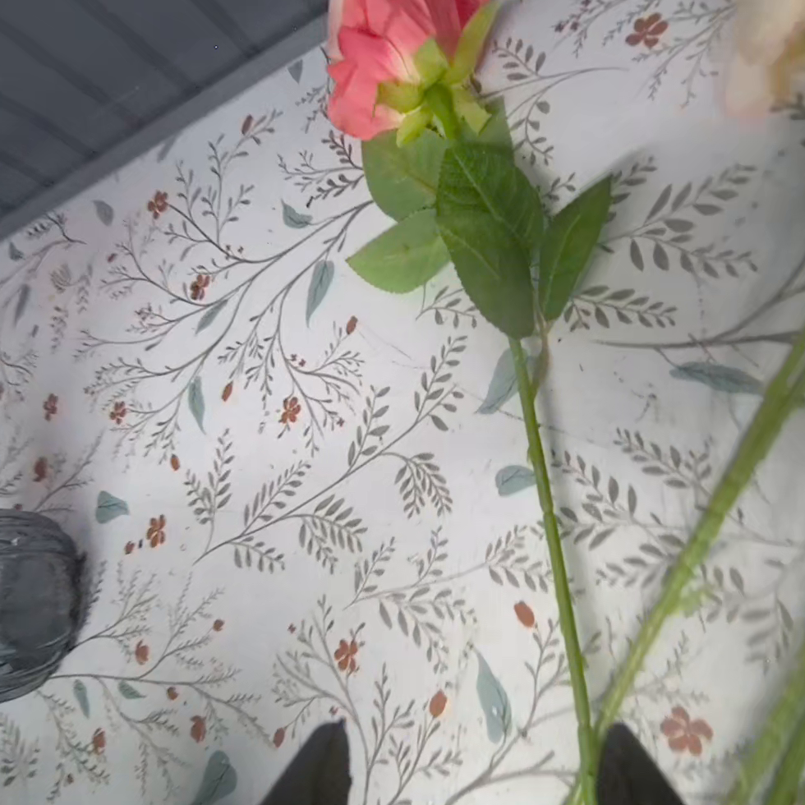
**Question:** If a horizontal line swept up the image from its bottom edge, which would it touch first, the thick green stem at 521,358 or the pink bloom at 400,2? Return JSON.
**Answer:** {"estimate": "the thick green stem"}

**Question:** If a spotlight sweeping sideways lit the pink bloom at 400,2 first and then the thick green stem at 521,358, which way was it moving, left or right? Return JSON.
**Answer:** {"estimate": "right"}

**Question:** Compared with the pink bloom at 400,2, which side edge of the frame is the thick green stem at 521,358 farther from, left or right? Return JSON.
**Answer:** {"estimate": "left"}

